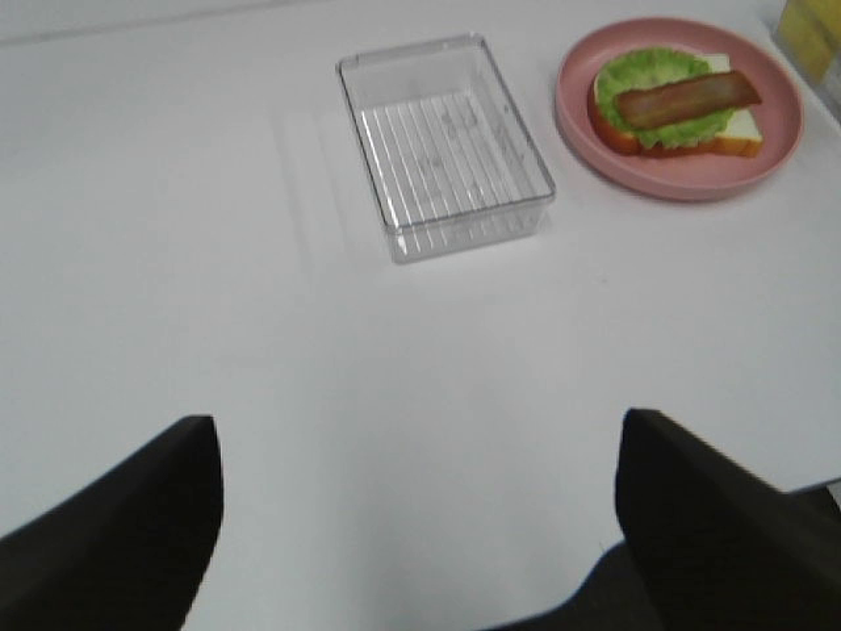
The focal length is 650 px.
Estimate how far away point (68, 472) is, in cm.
41.6
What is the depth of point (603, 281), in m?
0.498
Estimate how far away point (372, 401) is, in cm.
44.3
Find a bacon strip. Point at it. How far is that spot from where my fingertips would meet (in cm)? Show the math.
Where the fingertips would meet: at (417, 457), depth ≈ 12.1 cm
Bacon strip: at (702, 95), depth ≈ 55.7 cm
Forward = object depth - fingertip depth = 55.7 - 12.1 = 43.6 cm
Right of the fingertips ≈ 24.2 cm
Down from the fingertips ≈ -19.5 cm
Total distance = √(forward² + right² + down²) = √(43.6² + 24.2² + (-19.5)²) = 53.5 cm
